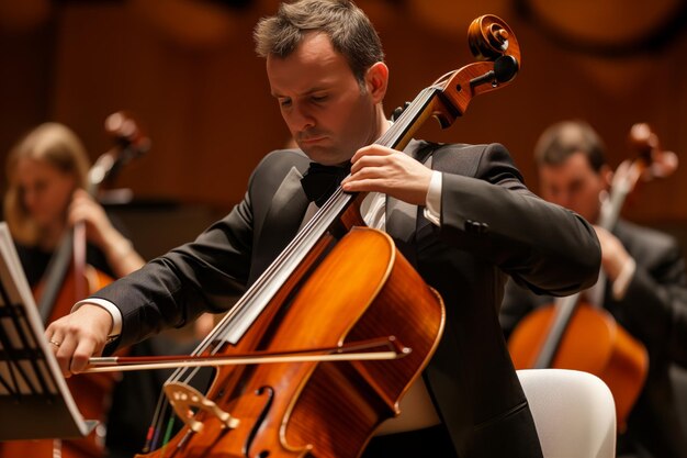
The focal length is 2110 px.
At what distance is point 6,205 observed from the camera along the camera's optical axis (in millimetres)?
6555

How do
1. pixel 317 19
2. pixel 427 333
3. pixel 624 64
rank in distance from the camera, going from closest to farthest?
pixel 427 333, pixel 317 19, pixel 624 64

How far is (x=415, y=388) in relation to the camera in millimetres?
2775

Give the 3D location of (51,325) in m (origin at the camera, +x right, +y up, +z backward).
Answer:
(-0.37, -0.12, -2.69)

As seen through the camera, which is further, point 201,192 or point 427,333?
point 201,192

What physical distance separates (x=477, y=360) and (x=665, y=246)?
3.27m

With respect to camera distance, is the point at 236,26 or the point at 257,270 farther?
the point at 236,26

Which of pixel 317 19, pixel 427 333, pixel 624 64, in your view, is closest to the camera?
pixel 427 333

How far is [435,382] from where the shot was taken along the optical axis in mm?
2691

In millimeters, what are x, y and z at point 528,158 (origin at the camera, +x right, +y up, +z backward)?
(655, 249, -7484)

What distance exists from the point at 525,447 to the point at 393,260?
423 mm

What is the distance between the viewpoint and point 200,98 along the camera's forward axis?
8.16 metres

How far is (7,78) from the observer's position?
824cm

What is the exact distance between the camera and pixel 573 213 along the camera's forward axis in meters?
2.73

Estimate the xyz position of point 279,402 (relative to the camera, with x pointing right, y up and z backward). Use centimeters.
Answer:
(-7, -19, -234)

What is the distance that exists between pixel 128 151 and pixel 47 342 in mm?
4031

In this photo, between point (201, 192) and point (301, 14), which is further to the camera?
point (201, 192)

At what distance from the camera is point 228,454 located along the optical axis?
89.0 inches

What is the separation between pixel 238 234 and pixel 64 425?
34.1 inches

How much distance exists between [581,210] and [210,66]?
2.57m

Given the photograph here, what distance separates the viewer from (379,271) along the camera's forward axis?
2.47m

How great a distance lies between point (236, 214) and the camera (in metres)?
3.27

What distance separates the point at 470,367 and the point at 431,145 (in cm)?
46
